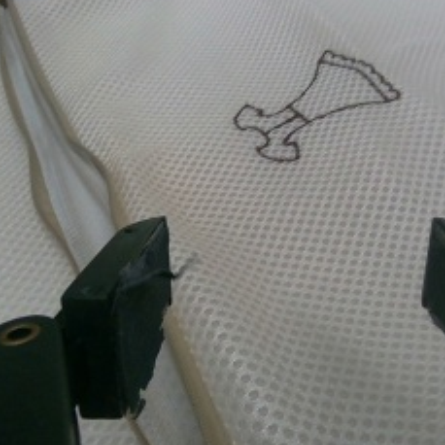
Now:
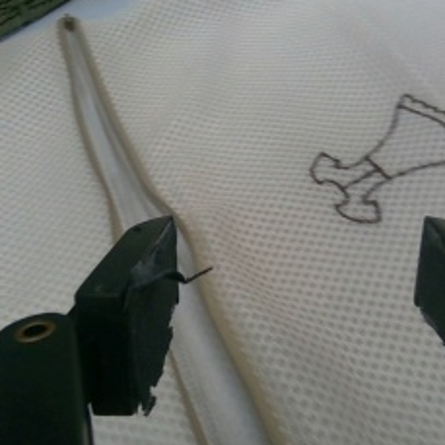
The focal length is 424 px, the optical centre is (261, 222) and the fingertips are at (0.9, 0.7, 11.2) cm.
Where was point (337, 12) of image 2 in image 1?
out of view
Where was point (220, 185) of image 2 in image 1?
[144, 135]
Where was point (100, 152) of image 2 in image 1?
[26, 111]
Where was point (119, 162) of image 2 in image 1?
[45, 119]
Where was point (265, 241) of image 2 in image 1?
[185, 181]
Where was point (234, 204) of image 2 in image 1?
[157, 150]
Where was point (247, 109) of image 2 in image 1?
[175, 70]
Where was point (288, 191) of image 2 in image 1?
[210, 137]
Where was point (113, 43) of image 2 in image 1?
[46, 18]
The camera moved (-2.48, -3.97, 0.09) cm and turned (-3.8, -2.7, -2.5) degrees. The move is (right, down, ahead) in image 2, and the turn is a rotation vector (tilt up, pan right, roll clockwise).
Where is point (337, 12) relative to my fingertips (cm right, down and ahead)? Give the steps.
Match in image 1: out of view, so can't triangulate
Estimated depth ≈ 26.1 cm
Right of the camera ≈ 4.7 cm
Down from the camera ≈ -13.1 cm
Offset = (right, down, depth) - fingertips = (4.7, -13.1, 26.1) - (0.9, 0.7, 11.2) = (3.8, -13.8, 14.9) cm
Is that point where the fingertips would close? no
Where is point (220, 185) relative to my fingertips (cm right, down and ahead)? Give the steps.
Match in image 1: (144, 135)
Lens distortion: small
With the camera's turn undone = (144, 135) rotated by (3.8, 2.7, 2.5) degrees = (168, 102)
Disparity in y = 102 - 185 = -83 px
Pixels from centre = 102 - 222 = -120 px
Depth = (focal length * move down - pixels from centre * move ahead) / disparity = (424 * (-3.97) - (-120) * 0.09) / (-83) = (-1683.28 - (-10.8)) / (-83) = -1672.48 / (-83) = 20.2 cm
Right of the camera = (x - centre x) * depth / focal length = (220 - 261) * 20.2 / 424 = -2.0 cm
Down from the camera = (y - centre y) * depth / focal length = (185 - 222) * 20.2 / 424 = -1.8 cm
Offset = (right, down, depth) - fingertips = (-2.0, -1.8, 20.2) - (0.9, 0.7, 11.2) = (-2.9, -2.5, 9.0) cm
Is that point where the fingertips would close? no
